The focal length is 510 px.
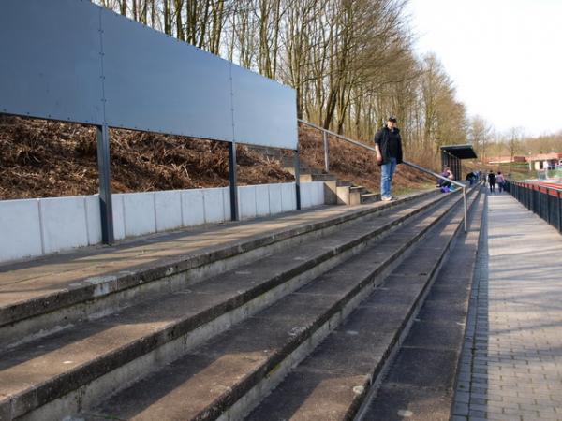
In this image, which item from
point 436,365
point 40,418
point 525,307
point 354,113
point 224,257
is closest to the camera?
point 40,418

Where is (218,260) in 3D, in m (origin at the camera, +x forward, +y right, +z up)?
(4.44, -0.54, -0.43)

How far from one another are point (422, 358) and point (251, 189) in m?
5.27

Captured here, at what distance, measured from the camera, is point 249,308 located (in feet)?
12.4

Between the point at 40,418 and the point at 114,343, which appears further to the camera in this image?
the point at 114,343

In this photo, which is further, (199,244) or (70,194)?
(70,194)

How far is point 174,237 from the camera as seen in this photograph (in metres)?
5.78

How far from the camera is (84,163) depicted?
7418 mm

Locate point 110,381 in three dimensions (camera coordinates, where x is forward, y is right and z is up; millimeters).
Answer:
(2383, -791, -795)

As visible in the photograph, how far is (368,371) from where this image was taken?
3.07 m

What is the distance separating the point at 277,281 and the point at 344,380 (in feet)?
4.67

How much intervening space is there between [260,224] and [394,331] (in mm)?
3706

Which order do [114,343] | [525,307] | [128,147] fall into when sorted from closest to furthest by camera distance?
[114,343] → [525,307] → [128,147]

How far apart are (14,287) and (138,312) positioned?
739 mm

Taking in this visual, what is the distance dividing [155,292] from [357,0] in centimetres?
2224

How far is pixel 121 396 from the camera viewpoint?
236 cm

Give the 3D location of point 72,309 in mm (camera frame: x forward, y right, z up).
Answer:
(2908, -1184, -561)

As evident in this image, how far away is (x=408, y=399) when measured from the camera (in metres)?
3.11

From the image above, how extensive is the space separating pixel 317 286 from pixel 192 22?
36.5ft

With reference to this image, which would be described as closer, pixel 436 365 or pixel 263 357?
pixel 263 357

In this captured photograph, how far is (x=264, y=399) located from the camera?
109 inches

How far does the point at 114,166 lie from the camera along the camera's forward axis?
7.79m

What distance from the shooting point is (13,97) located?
4.35m
